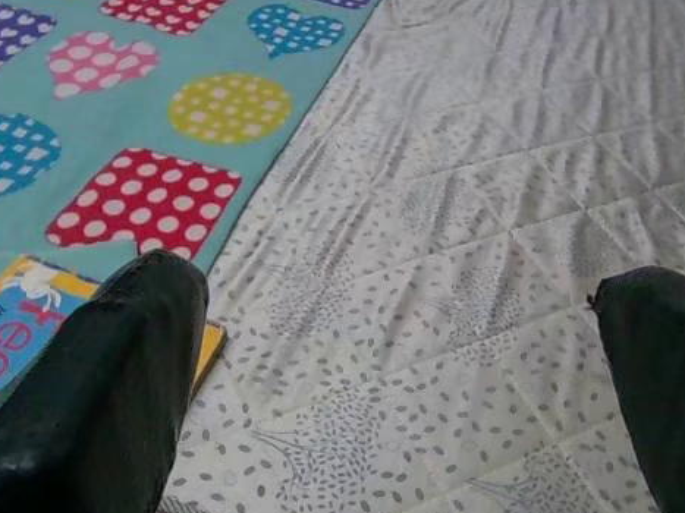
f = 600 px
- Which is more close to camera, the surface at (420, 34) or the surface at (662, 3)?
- The surface at (420, 34), by the look of it.
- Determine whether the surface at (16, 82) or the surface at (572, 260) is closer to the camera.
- The surface at (572, 260) is nearer the lens.
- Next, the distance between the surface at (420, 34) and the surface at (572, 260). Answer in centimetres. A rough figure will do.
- ~40 centimeters
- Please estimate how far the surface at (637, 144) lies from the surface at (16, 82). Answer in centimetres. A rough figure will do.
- That's roughly 70 centimeters.
